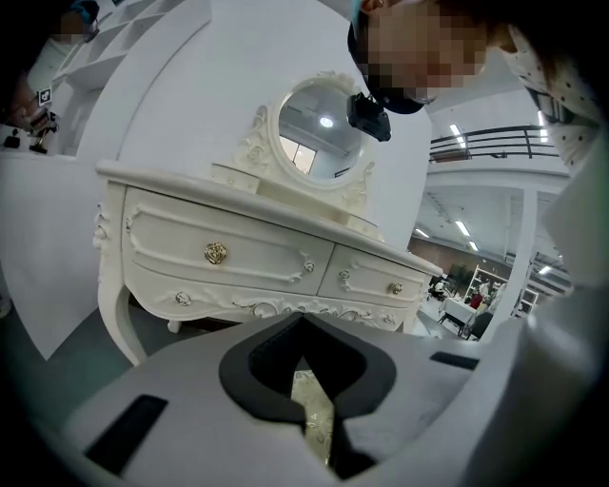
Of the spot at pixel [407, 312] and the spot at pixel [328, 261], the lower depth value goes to the spot at pixel [328, 261].
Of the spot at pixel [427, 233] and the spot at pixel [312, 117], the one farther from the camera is the spot at pixel [427, 233].
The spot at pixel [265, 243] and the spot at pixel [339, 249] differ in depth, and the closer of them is the spot at pixel [265, 243].
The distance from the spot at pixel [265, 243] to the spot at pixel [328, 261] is 12.7 centimetres.
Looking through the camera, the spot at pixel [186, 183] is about 14.6 centimetres away.
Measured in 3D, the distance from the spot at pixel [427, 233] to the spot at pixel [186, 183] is 698.7 centimetres.
